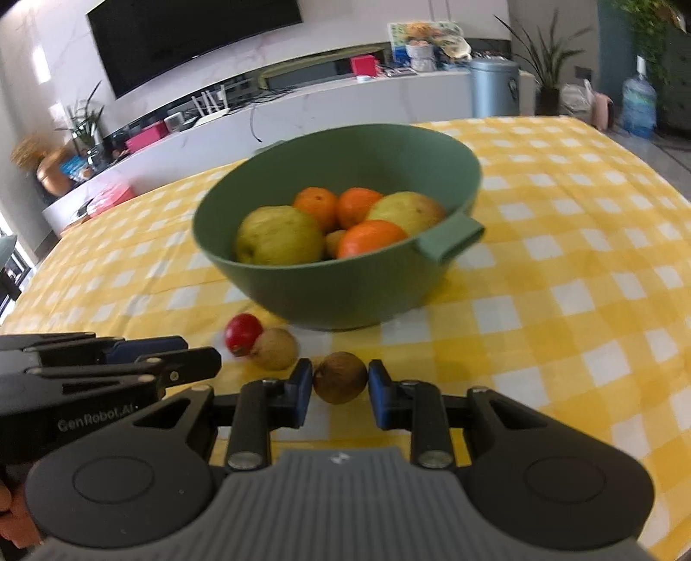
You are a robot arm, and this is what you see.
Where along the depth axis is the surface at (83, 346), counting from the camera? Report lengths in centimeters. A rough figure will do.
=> 14 cm
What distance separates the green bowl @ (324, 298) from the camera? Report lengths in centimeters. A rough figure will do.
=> 16 cm
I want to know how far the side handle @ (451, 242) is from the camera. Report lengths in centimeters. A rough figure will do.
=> 13 cm
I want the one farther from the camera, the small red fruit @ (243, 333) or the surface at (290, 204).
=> the surface at (290, 204)
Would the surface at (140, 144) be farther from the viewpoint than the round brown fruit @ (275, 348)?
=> yes
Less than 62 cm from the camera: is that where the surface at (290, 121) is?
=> no
